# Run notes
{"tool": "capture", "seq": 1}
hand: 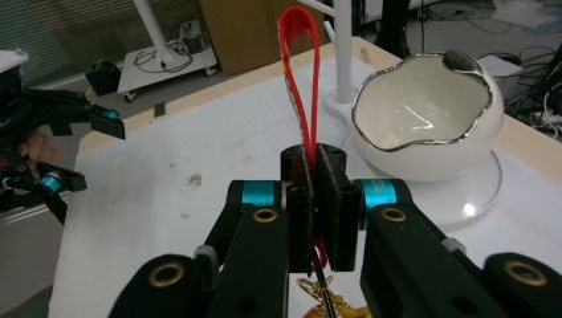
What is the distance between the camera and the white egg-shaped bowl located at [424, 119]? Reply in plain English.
The white egg-shaped bowl located at [424, 119] is at a depth of 12.8 inches.

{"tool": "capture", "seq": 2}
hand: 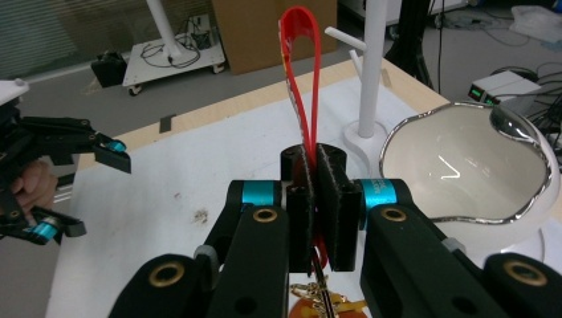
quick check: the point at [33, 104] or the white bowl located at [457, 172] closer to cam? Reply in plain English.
In this photo, of the point at [33, 104] and the white bowl located at [457, 172], the one closer to the camera is the white bowl located at [457, 172].

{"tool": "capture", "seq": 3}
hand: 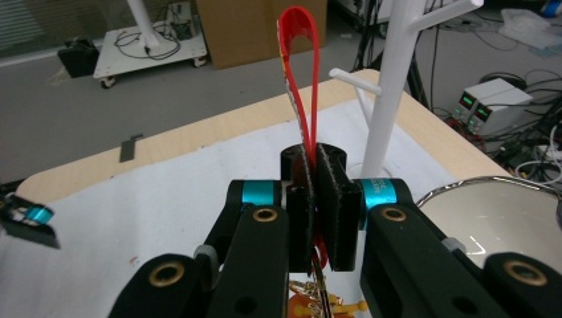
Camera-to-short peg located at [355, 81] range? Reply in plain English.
Along the camera's viewing axis, the short peg located at [355, 81] is 8.3 inches out.

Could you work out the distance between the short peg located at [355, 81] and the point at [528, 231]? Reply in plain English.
Measured point to point, the short peg located at [355, 81] and the point at [528, 231] are 6.4 inches apart.

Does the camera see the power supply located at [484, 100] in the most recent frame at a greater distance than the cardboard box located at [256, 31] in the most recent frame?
No

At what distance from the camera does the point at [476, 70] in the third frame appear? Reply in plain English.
From the lens, the point at [476, 70] in the third frame is about 61.7 inches away.

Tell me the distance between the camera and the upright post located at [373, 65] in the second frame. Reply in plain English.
The camera is separated from the upright post located at [373, 65] in the second frame by 12.3 inches.

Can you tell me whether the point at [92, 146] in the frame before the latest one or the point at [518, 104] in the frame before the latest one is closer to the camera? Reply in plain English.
Out of the point at [92, 146] in the frame before the latest one and the point at [518, 104] in the frame before the latest one, closest to the camera is the point at [92, 146] in the frame before the latest one.

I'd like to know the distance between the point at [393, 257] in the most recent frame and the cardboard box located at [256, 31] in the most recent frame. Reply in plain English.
A straight line from the point at [393, 257] in the most recent frame to the cardboard box located at [256, 31] in the most recent frame would be 69.7 inches long.

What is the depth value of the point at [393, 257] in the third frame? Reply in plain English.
Relative to the camera, the point at [393, 257] in the third frame sits at a depth of 2.3 inches.

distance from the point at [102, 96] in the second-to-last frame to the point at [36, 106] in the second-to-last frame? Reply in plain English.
From the point at [102, 96] in the second-to-last frame to the point at [36, 106] in the second-to-last frame it is 18.5 inches.

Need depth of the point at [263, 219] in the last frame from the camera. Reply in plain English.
The depth of the point at [263, 219] in the last frame is 2.7 inches.

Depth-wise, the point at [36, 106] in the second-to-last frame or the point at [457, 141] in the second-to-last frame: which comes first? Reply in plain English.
When the point at [36, 106] in the second-to-last frame and the point at [457, 141] in the second-to-last frame are compared by distance to the camera, the closer is the point at [457, 141] in the second-to-last frame.

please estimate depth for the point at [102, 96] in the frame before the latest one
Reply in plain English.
The distance from the camera to the point at [102, 96] in the frame before the latest one is 74.8 inches.

